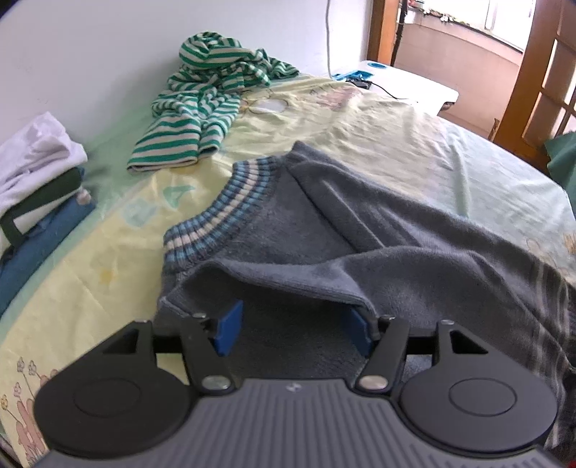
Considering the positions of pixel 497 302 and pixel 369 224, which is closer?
pixel 497 302

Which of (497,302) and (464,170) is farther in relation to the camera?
(464,170)

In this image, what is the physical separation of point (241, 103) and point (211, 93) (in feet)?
0.186

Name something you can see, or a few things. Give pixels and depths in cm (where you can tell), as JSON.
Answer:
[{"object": "wooden door", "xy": [540, 83]}, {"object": "grey knit sweater", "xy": [378, 252], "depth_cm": 18.9}]

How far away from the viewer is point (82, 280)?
205mm

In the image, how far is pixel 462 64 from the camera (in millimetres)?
1700

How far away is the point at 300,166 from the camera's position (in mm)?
263

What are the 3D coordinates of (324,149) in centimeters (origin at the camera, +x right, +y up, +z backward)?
(3.5, 11.5, -32.9)

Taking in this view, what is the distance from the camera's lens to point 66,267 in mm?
211

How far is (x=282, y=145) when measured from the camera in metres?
0.332

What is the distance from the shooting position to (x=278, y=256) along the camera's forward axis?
0.705 feet

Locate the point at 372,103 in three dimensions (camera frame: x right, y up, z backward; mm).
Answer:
(136, 244, -426)

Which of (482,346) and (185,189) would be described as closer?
(482,346)

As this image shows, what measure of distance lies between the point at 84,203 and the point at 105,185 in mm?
50

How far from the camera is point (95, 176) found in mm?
306

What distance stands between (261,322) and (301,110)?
13.83 inches

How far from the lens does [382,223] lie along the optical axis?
0.228m

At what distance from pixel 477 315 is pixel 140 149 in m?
0.415
